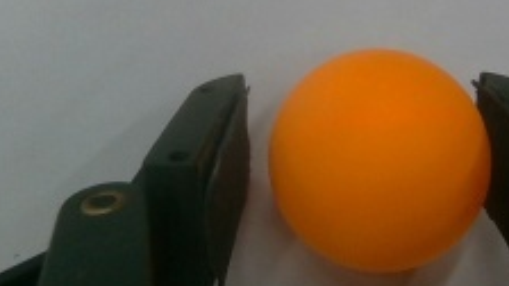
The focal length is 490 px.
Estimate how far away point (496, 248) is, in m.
0.106
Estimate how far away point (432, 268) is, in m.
0.103
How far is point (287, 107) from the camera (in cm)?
7.6
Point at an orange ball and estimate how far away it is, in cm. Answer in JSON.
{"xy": [378, 139], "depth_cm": 6.6}
